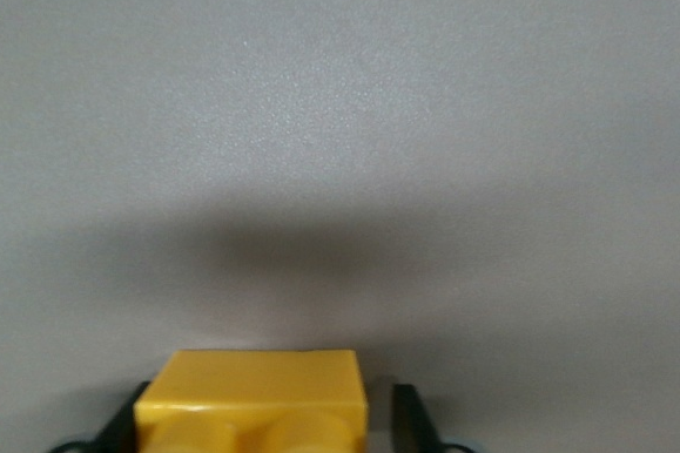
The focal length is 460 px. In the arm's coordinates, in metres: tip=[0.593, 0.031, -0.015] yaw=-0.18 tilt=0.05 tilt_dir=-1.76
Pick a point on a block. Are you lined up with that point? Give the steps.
Block: at (251, 426)
Where the gripper would land: (279, 398)
Gap right in the picture ≈ -0.004 m
Gap up in the picture ≈ 0.017 m, after correcting for the viewing angle (in raw pixels, the point is below the landing spot)
Picture right, in the arm's axes = (cos(yaw), sin(yaw)) = (cos(-0.18), sin(-0.18)) = (0.984, -0.179)
Picture up, in the arm's axes = (-sin(yaw), cos(yaw)) = (0.179, 0.984)
Move = gap right · picture right + gap up · picture up = -0.004 · (0.984, -0.179) + 0.017 · (0.179, 0.984) = (-0.001, 0.017) m
Goal = tip + move = (0.593, 0.031) + (-0.001, 0.017) = (0.592, 0.048) m
Length of the move = √((-0.001)² + 0.017²) = 0.017 m
Lined up (within 0.02 m)? 0.017 < 0.02, so yes
